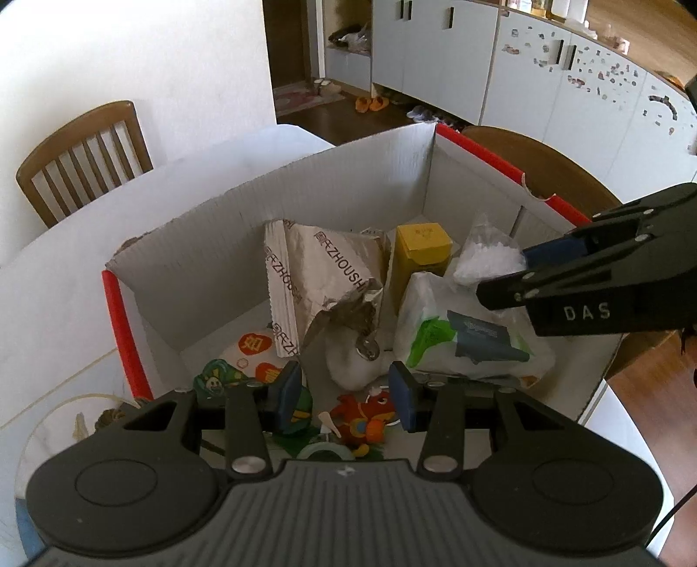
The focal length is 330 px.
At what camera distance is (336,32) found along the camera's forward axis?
218.1cm

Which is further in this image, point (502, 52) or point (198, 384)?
point (502, 52)

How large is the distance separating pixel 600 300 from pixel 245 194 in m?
0.196

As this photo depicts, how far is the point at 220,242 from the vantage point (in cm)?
20.3

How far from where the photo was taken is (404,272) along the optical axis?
21.4 centimetres

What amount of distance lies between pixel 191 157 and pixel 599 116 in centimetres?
168.2

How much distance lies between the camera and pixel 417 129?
245 millimetres

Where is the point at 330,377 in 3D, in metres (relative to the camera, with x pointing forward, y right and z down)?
(0.217, -0.009, 0.058)

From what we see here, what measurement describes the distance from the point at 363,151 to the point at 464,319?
14.3cm

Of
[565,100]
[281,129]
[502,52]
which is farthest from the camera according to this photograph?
[502,52]

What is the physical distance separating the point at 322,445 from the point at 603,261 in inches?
6.78

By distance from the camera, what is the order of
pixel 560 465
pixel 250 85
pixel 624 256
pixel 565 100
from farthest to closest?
pixel 565 100
pixel 250 85
pixel 624 256
pixel 560 465

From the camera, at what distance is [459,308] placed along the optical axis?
0.186 m

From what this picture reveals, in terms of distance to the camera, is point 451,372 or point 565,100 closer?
point 451,372

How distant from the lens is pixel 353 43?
2.044 m

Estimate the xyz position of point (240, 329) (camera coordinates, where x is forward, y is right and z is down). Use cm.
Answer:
(25.2, -8.4, 3.0)

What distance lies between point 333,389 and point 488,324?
0.109 metres

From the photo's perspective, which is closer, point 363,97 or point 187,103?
point 187,103

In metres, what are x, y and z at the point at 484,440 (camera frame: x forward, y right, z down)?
(0.189, 0.094, 0.100)

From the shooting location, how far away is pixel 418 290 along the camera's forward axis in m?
0.189

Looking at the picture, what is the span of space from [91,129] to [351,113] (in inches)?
76.35

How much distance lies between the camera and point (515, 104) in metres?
1.379

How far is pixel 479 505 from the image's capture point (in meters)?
0.045
